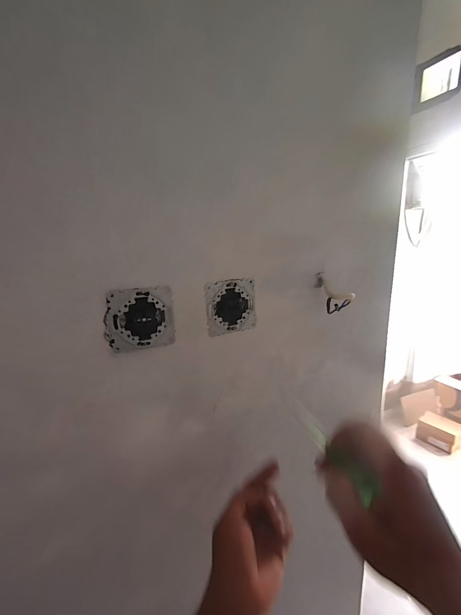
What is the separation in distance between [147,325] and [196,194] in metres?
0.16

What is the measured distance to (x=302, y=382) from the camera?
0.45m

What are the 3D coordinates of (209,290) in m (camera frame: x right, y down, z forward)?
(-0.027, -0.021, 0.357)

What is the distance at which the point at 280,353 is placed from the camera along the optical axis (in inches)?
16.83

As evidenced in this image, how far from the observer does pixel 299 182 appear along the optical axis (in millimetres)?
366

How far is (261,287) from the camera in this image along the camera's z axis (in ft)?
1.27

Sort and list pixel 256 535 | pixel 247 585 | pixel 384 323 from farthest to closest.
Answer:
pixel 384 323
pixel 256 535
pixel 247 585

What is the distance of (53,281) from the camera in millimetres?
292

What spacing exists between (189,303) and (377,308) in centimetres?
35.2

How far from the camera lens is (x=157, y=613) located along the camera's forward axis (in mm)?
380

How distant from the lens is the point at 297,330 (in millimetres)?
430

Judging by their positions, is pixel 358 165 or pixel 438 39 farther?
pixel 438 39

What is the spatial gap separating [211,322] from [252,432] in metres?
0.18

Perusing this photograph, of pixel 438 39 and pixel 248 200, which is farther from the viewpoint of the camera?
pixel 438 39

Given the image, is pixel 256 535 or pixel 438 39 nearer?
pixel 256 535

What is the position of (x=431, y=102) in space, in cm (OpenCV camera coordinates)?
(125.7, -128.5, 176.5)

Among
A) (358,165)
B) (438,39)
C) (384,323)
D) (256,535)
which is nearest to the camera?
(256,535)

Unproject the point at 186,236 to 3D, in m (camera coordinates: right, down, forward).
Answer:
(-0.053, -0.084, 0.333)

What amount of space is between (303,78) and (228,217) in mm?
264

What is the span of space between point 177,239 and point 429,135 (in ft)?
7.54

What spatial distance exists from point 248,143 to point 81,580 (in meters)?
0.58

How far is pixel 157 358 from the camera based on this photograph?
0.34 metres

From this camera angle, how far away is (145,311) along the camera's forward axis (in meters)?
0.33
